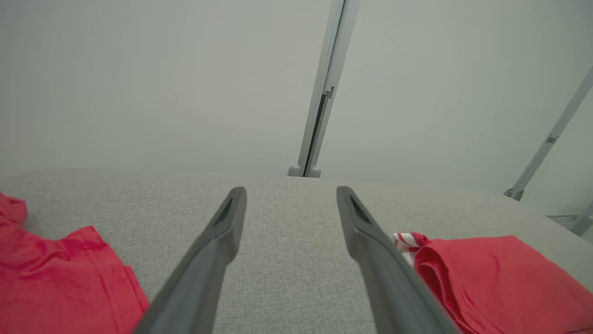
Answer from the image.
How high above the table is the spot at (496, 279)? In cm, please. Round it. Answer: 3cm
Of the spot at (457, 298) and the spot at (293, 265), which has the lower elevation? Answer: the spot at (293, 265)
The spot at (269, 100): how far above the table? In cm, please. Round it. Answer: 9cm
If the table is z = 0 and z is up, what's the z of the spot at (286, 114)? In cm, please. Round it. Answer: 5cm
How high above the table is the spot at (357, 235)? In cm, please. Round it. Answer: 13cm
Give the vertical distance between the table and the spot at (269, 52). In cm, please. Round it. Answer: 21cm
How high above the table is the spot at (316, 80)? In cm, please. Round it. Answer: 16cm
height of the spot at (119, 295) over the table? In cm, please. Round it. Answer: 0cm
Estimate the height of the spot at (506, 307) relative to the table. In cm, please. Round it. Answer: 2cm
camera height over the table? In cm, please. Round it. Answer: 18cm
